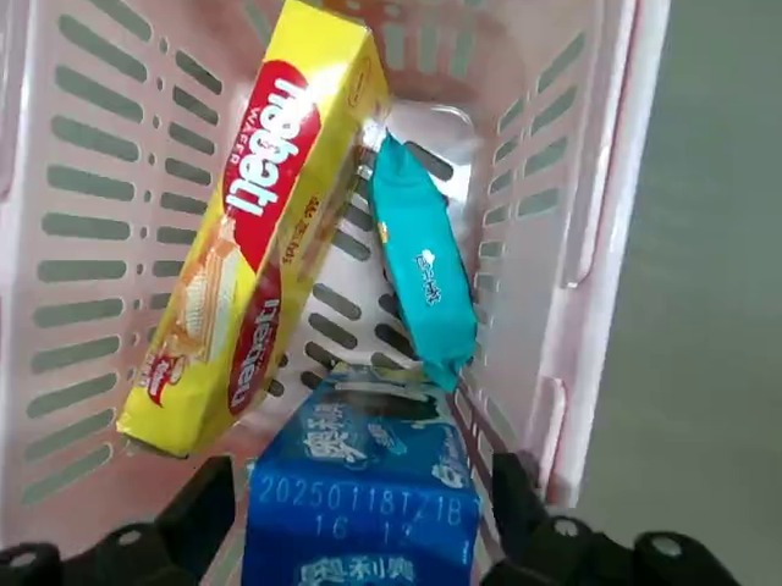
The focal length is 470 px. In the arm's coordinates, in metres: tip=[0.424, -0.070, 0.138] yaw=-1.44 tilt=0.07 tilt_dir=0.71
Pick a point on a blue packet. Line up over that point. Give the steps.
Blue packet: at (364, 497)
Going straight down, the gripper lands at: (366, 460)
Error right in the picture ≈ 0.003 m
Error up in the picture ≈ 0.007 m (measured in the arm's xy plane; from this camera angle, the point appears below the landing spot)
Picture right, in the arm's axes = (cos(yaw), sin(yaw)) = (cos(-1.44), sin(-1.44)) = (0.130, -0.991)
Picture up, in the arm's axes = (-sin(yaw), cos(yaw)) = (0.991, 0.130)
Move = error right × picture right + error up × picture up = 0.003 × (0.130, -0.991) + 0.007 × (0.991, 0.130) = (0.007, -0.002) m
Goal = tip + move = (0.424, -0.070) + (0.007, -0.002) = (0.431, -0.072) m
Distance to move = √(0.007² + (-0.002)²) = 0.007 m
Lined up to begin with (within 0.02 m)? 0.007 < 0.02, so yes
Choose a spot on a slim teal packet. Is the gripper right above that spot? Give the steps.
Slim teal packet: at (428, 275)
Going straight down, the gripper lands at: (366, 460)
Error right in the picture ≈ 0.024 m
Error up in the picture ≈ 0.059 m
Picture right, in the arm's axes = (cos(yaw), sin(yaw)) = (cos(-1.44), sin(-1.44)) = (0.130, -0.991)
Picture up, in the arm's axes = (-sin(yaw), cos(yaw)) = (0.991, 0.130)
Move = error right × picture right + error up × picture up = 0.024 × (0.130, -0.991) + 0.059 × (0.991, 0.130) = (0.062, -0.016) m
Goal = tip + move = (0.424, -0.070) + (0.062, -0.016) = (0.486, -0.086) m
Distance to move = √(0.062² + (-0.016)²) = 0.064 m
Lined up (within 0.02 m)? 0.064 ≥ 0.02, so no
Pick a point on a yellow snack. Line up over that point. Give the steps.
Yellow snack: at (253, 261)
Going straight down, the gripper lands at: (366, 460)
Error right in the picture ≈ -0.050 m
Error up in the picture ≈ 0.066 m
Picture right, in the arm's axes = (cos(yaw), sin(yaw)) = (cos(-1.44), sin(-1.44)) = (0.130, -0.991)
Picture up, in the arm's axes = (-sin(yaw), cos(yaw)) = (0.991, 0.130)
Move = error right × picture right + error up × picture up = -0.050 × (0.130, -0.991) + 0.066 × (0.991, 0.130) = (0.059, 0.058) m
Goal = tip + move = (0.424, -0.070) + (0.059, 0.058) = (0.483, -0.012) m
Distance to move = √(0.059² + 0.058²) = 0.083 m
Lined up to begin with (within 0.02 m)? 0.083 ≥ 0.02, so no
